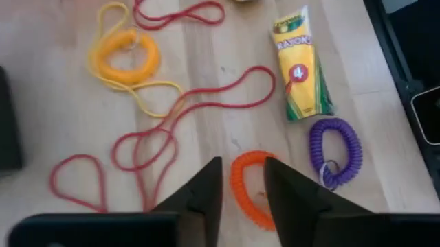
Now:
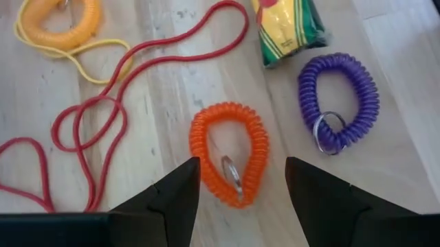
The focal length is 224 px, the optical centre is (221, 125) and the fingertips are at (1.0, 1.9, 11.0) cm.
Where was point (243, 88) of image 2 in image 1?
[269, 134]
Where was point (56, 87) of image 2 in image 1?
[115, 114]
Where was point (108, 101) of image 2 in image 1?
[162, 132]
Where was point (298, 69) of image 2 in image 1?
[309, 126]
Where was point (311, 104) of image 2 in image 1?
[318, 153]
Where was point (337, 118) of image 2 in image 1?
[335, 165]
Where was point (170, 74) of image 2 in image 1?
[213, 116]
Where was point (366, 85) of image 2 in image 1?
[355, 144]
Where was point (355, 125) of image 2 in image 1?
[347, 171]
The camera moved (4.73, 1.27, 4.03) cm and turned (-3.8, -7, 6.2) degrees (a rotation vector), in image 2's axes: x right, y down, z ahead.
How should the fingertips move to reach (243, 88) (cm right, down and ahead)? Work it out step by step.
In image 1: (269, 134)
Lens distortion: small
Without the rotation = (269, 134) rotated by (3.8, 7, -6.2) degrees = (298, 112)
Disparity in x = 298 − 243 = 55 px
Pixels from centre = 298 − 221 = 77 px
Depth = (focal length × move right − pixels from centre × move ahead) / disparity = (224 × 4.73 − 77 × 4.03) / 55 = (1059.52 − 310.31) / 55 = 749.21 / 55 = 13.6 cm
Right of the camera = (x − centre x) × depth / focal length = (243 − 221) × 13.6 / 224 = 1.3 cm
Down from the camera = (y − centre y) × depth / focal length = (88 − 125) × 13.6 / 224 = -2.2 cm
Offset = (right, down, depth) − fingertips = (1.3, -2.2, 13.6) − (1.0, 1.9, 11.0) = (0.3, -4.1, 2.6) cm
Between the fingers? no
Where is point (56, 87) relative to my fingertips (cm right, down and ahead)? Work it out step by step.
In image 1: (115, 114)
Lens distortion: small
Without the rotation = (115, 114) rotated by (3.8, 7, -6.2) degrees = (145, 110)
Disparity in x = 145 − 56 = 89 px
Pixels from centre = 145 − 221 = -76 px
Depth = (focal length × move right − pixels from centre × move ahead) / disparity = (224 × 4.73 − (-76) × 4.03) / 89 = (1059.52 − (-306.28)) / 89 = 1365.8 / 89 = 15.3 cm
Right of the camera ≈ -11.5 cm
Down from the camera ≈ -2.7 cm
Offset = (right, down, depth) − fingertips = (-11.5, -2.7, 15.3) − (1.0, 1.9, 11.0) = (-12.5, -4.6, 4.3) cm
Between the fingers? no
